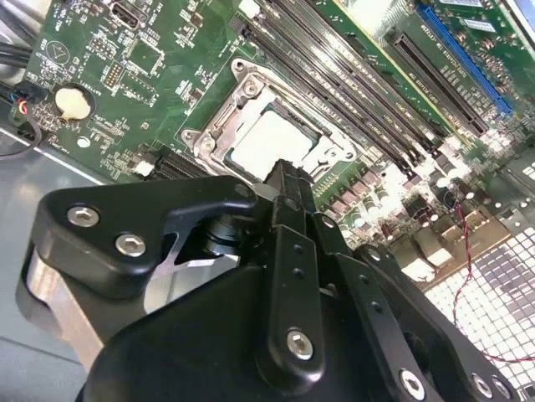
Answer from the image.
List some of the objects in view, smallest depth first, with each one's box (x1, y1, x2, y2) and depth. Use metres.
red wire: [18, 99, 28, 115], 0.183 m
black cable: [0, 107, 43, 162], 0.202 m
green motherboard: [25, 0, 535, 245], 0.207 m

